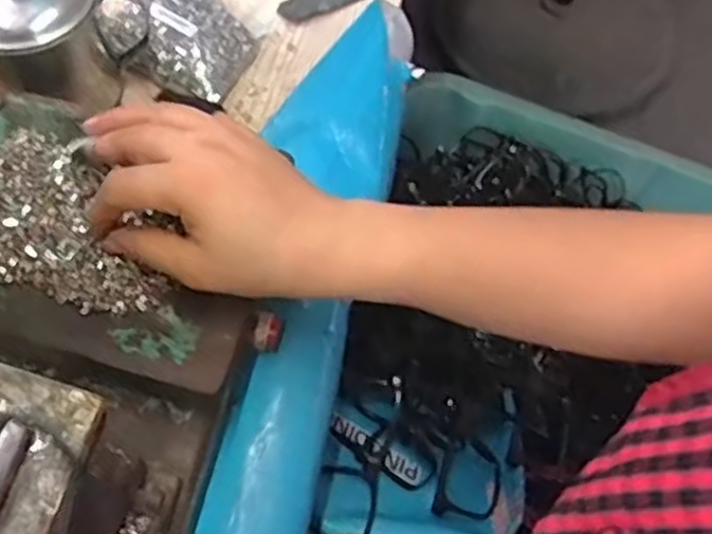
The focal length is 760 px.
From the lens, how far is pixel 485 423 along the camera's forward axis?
0.687m

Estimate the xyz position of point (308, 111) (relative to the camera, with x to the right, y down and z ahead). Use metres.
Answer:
(-0.037, -0.118, 0.577)

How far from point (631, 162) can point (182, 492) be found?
1.169 metres

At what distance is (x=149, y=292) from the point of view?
414 mm

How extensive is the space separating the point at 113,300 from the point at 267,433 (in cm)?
12.0

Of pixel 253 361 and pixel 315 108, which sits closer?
pixel 253 361

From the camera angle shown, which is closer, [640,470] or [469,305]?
[640,470]

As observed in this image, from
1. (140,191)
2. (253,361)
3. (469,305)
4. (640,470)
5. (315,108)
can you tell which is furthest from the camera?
(315,108)

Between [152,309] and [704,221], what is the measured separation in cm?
28.6

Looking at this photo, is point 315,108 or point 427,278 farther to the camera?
point 315,108

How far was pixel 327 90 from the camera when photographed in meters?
0.593

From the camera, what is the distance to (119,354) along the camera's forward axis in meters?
0.385

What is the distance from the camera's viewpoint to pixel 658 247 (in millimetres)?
404

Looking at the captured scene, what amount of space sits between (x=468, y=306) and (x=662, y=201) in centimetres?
108.2

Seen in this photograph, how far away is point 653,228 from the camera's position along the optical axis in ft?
1.350

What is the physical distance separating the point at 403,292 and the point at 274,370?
0.114 metres

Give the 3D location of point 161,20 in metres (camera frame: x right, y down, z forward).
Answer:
(-0.151, -0.193, 0.573)

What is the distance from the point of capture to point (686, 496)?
0.274m

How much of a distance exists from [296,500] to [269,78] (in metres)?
0.323

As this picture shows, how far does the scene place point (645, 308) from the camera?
402 mm

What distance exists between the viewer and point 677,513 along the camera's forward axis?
0.275m

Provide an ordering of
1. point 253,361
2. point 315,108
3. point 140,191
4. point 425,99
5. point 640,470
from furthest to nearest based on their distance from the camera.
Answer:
point 425,99 → point 315,108 → point 253,361 → point 140,191 → point 640,470

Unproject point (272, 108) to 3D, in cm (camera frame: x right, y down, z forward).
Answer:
(-6.4, -12.2, 58.0)
